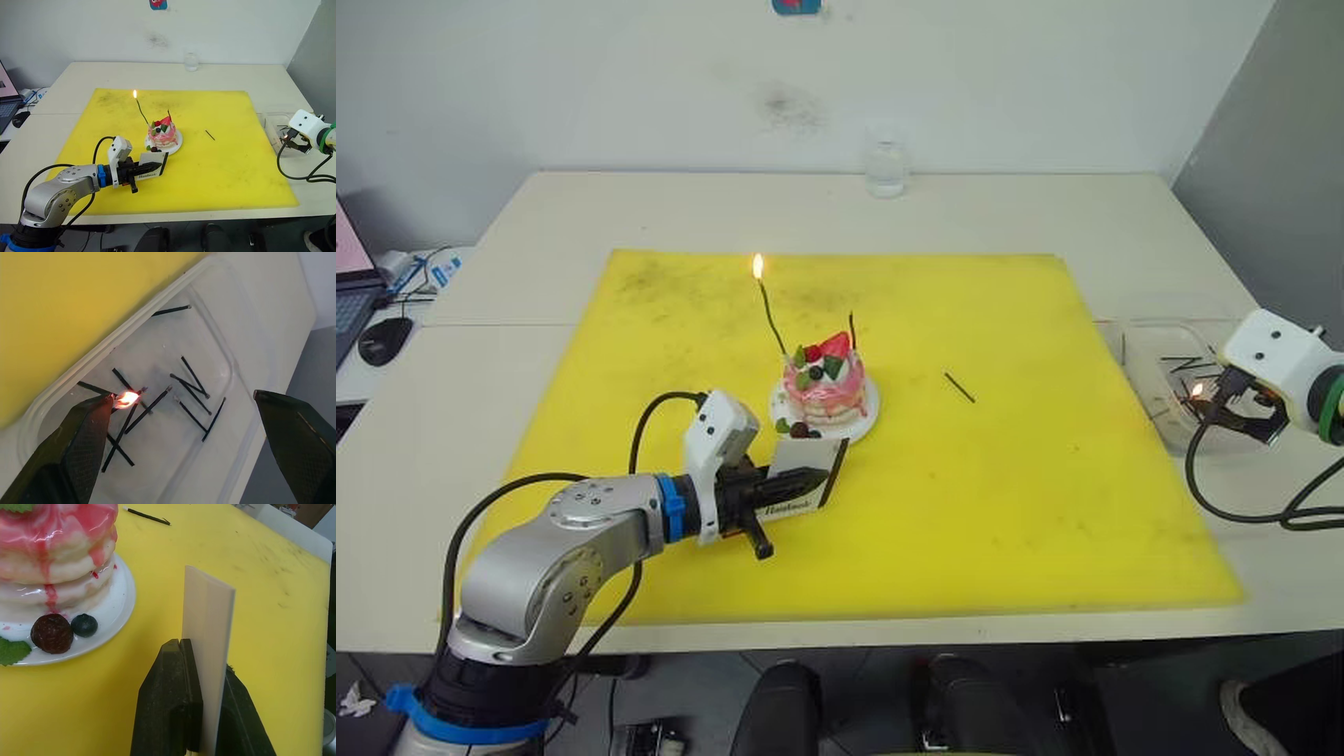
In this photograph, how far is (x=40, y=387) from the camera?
124mm

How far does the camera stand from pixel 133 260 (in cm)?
17.0

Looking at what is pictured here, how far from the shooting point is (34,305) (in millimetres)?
124

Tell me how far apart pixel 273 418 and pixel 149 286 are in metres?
0.146

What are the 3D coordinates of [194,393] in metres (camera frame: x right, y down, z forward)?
(0.026, 0.016, 0.206)

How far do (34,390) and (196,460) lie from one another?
0.505 ft

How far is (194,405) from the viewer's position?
206 mm

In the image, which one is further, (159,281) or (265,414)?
(159,281)

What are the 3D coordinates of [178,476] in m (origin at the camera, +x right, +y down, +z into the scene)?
(0.010, 0.090, 0.188)

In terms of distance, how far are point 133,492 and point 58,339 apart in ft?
0.398

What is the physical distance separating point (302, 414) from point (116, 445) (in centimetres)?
12.1

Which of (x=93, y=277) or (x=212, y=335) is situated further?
(x=212, y=335)

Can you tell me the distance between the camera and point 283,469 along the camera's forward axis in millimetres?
80

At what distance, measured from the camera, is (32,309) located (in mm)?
123

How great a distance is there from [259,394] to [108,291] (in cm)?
12.8

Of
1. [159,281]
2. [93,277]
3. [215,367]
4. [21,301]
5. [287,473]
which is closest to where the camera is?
[287,473]

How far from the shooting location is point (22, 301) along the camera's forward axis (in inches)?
4.74

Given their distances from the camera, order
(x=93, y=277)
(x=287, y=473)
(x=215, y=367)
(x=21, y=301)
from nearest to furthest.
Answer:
(x=287, y=473), (x=21, y=301), (x=93, y=277), (x=215, y=367)

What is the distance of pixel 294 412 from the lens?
0.073m

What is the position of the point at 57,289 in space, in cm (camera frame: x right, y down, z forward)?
(-7.2, -5.8, 13.2)

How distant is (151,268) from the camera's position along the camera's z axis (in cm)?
18.0

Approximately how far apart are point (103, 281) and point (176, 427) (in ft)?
0.445

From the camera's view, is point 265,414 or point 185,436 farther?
point 185,436
